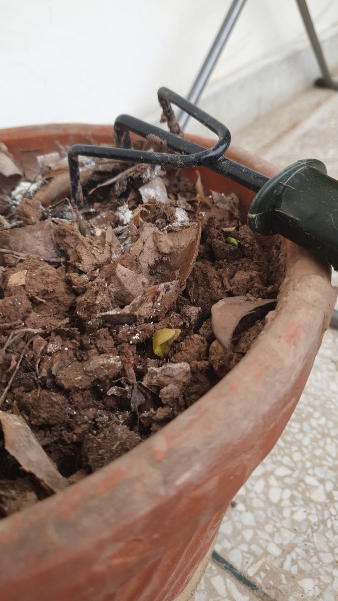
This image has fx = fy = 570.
**Question:** Please report the distance between the lens and the dead leaf at (160, 271). Answer in cm.
**Answer:** 34.6 centimetres

**Question:** Before I do anything, I need to know how wide the dead leaf at (160, 271) is. Answer in cm.
**Answer:** 3.7 centimetres

**Question:** How far into the scene is the dried leaf fragment at (233, 315), counting from the camera in cm?
**Answer:** 30.5 centimetres

**Question:** what is distance between the dead leaf at (160, 271) and the dried leaf fragment at (233, 315)
Answer in cm.
**Answer:** 6.2 centimetres

